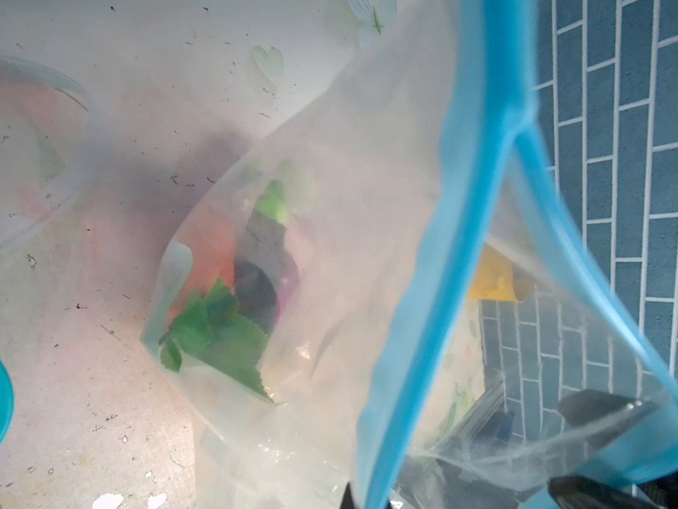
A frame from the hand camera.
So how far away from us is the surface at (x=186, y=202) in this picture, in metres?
0.301 m from the camera.

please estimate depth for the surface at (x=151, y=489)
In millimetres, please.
It's 269 mm away.

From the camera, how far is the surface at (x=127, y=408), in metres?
That's 0.263 m.

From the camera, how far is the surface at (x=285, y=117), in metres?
0.369 m or so.

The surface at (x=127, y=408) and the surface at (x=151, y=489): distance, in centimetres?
My estimate is 7.0 cm.

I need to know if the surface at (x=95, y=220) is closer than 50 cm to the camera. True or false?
true

